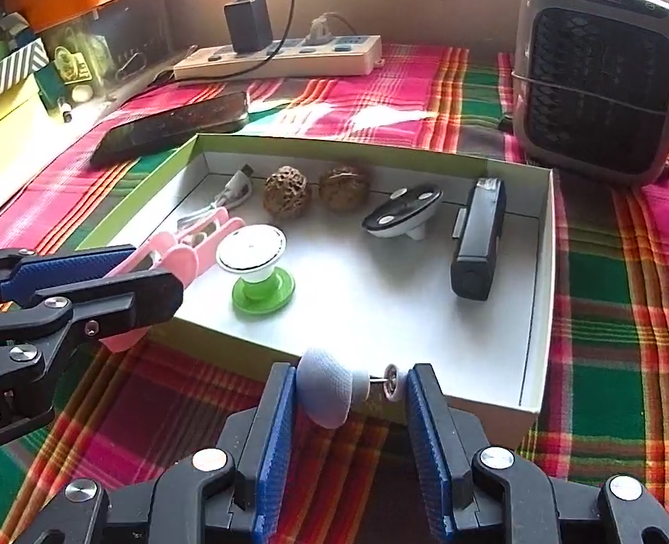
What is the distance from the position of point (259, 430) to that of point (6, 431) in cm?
6.0

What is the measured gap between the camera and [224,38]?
607 millimetres

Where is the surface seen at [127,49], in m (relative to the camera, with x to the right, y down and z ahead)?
(-0.316, -0.336, 0.544)

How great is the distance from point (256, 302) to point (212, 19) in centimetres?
58.3

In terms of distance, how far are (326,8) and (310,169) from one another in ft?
1.277

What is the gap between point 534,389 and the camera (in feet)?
0.453

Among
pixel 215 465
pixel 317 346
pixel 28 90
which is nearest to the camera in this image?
pixel 215 465

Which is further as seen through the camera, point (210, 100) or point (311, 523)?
point (210, 100)

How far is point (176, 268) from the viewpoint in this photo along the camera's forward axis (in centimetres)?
14.7

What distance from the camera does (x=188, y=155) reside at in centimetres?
28.8

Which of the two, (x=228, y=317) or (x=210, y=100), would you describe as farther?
(x=210, y=100)

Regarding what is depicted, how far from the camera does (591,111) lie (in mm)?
224

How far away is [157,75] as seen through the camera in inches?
21.14

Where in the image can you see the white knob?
[324, 385]

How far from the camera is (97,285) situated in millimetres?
119

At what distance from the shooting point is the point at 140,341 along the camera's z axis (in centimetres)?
21.2

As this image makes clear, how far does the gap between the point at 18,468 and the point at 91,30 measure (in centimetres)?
56.9

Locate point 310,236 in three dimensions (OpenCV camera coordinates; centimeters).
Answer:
(-1.4, -2.0, 24.9)
